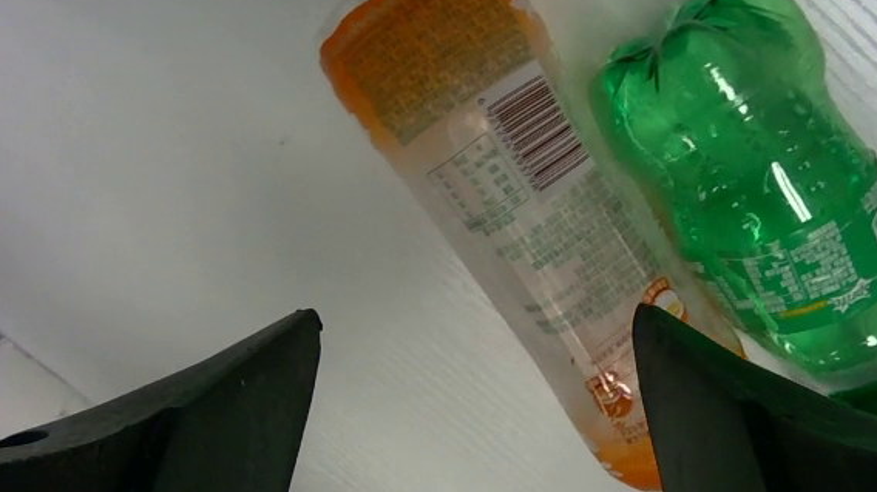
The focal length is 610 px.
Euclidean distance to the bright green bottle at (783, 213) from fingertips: 8.3 cm
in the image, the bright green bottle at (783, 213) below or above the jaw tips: above
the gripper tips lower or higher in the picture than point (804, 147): lower
